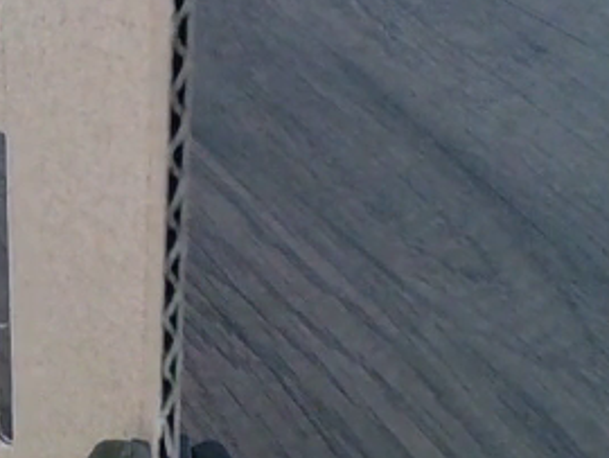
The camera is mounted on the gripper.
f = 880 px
Input: Distance, the surface at [159, 204] to the surface at [565, 386]?
Output: Approximately 19.7 cm
Input: What is the distance between the camera and the surface at [565, 386]?
Output: Approximately 25.9 cm
Input: How distant is the surface at [603, 382] from the surface at [594, 80]?
Output: Approximately 12.2 cm
Input: Give the 3D distance separating the surface at [235, 332] and the surface at [260, 353].
Output: Approximately 1.0 cm
Input: Is the surface at [594, 80] nearer to the camera than the surface at [260, 353], or the other way round?
Output: The surface at [260, 353]
